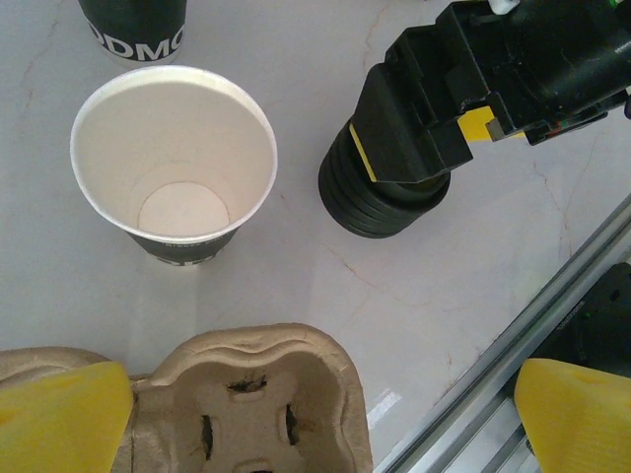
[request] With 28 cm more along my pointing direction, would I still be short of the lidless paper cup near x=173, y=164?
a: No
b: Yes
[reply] a
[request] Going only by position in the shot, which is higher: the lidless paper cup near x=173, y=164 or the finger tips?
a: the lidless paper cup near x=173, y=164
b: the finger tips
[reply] a
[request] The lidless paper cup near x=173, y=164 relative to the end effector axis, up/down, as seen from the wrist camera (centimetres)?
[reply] up by 0.6 cm
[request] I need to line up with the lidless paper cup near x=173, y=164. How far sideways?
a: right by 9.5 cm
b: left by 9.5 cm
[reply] b
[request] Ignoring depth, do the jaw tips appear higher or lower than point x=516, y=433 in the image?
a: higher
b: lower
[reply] a
